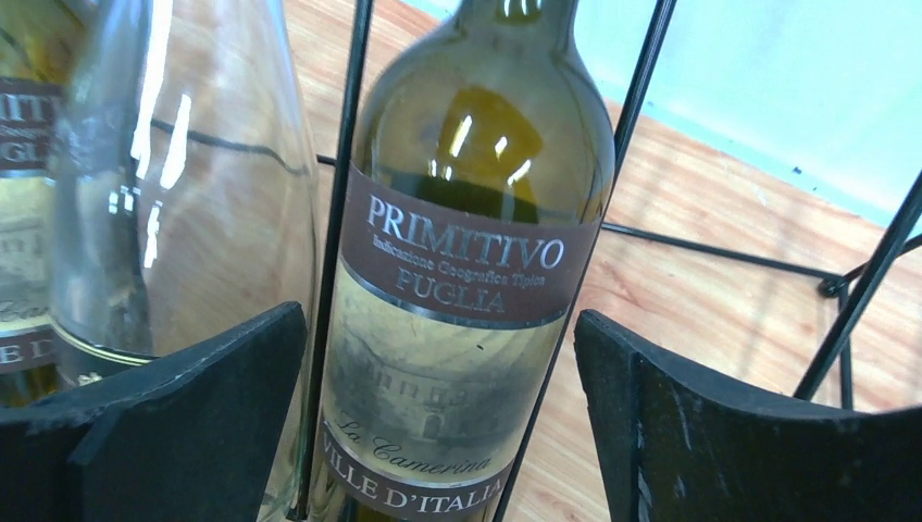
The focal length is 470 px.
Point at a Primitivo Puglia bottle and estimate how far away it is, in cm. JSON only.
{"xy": [478, 193], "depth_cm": 10.8}
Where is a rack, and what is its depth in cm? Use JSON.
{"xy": [834, 287], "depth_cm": 28.1}
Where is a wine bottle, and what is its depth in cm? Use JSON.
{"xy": [39, 26], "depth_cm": 14.3}
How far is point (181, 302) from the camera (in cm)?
13.3
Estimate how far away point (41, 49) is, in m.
0.143
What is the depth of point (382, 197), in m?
0.113
